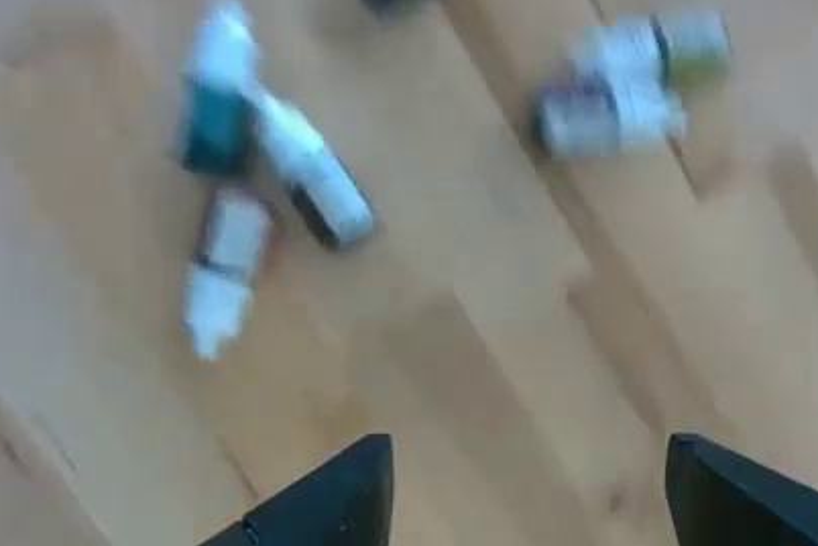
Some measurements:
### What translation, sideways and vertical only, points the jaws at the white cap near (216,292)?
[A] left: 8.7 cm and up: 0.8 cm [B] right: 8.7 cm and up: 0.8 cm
[A] left: 8.7 cm and up: 0.8 cm

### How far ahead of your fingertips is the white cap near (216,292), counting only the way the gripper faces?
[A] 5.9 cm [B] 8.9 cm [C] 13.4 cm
[B] 8.9 cm

